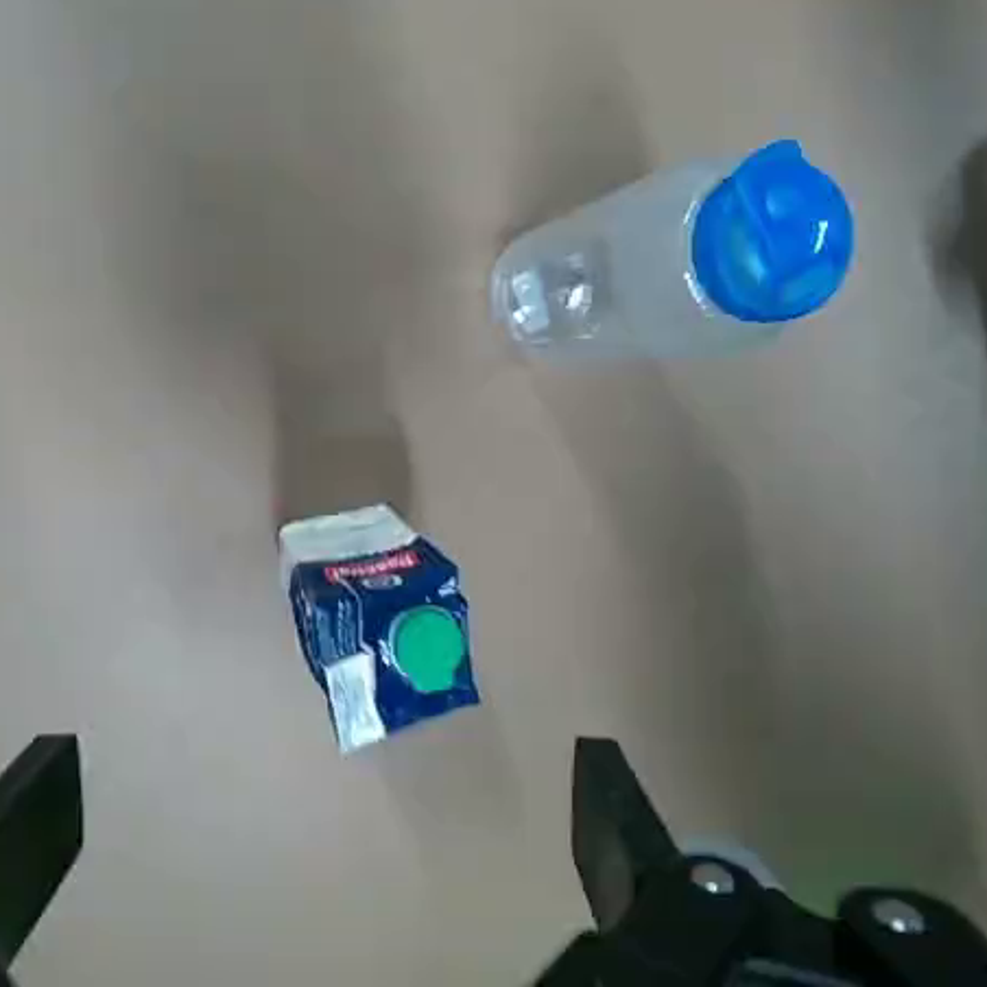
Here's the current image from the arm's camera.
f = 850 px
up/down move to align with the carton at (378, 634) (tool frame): 45 millimetres down
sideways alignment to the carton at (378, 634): 5 millimetres to the right
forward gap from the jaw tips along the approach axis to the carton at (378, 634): 207 millimetres
